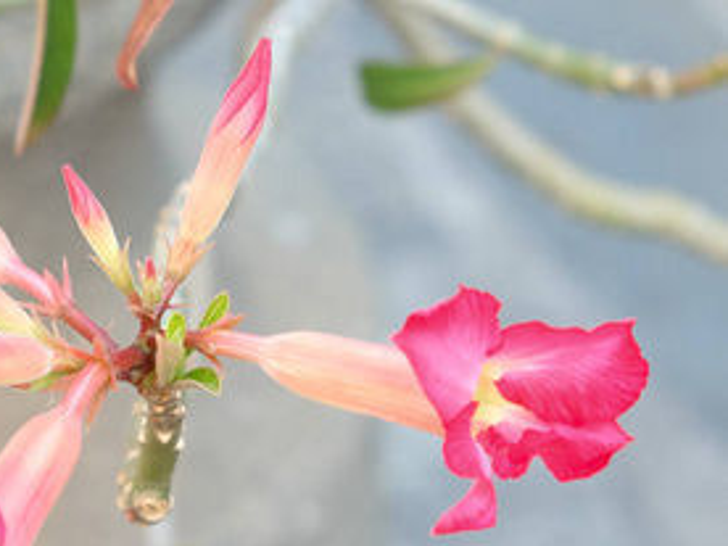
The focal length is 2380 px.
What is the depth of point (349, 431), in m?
0.692
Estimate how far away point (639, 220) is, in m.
0.680
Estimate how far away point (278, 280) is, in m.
0.718
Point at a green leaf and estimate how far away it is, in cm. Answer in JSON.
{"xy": [420, 83], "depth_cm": 61.2}
